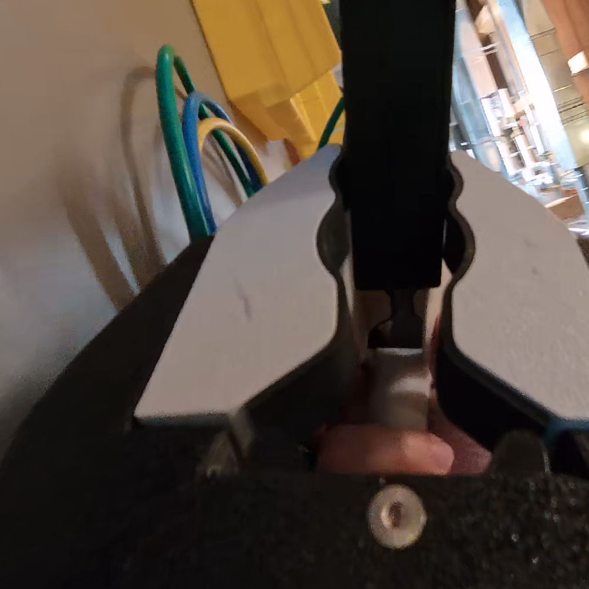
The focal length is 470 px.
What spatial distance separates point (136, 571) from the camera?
56 mm

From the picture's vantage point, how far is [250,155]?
293mm

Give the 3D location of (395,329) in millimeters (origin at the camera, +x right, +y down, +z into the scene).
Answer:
(49, 14, 225)

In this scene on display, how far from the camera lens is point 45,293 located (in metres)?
0.116

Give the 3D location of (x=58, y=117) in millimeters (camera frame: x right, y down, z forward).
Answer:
(-64, -52, 142)

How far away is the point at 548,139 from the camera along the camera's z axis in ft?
11.719

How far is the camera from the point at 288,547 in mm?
55

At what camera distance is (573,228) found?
3.472 metres

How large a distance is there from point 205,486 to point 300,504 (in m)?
0.011

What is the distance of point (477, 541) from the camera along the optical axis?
0.167 ft

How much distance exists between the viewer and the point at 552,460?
65mm

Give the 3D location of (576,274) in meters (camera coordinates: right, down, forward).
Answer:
(0.050, -0.003, 0.076)

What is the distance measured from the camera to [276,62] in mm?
379

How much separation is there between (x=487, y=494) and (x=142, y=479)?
4.0 cm
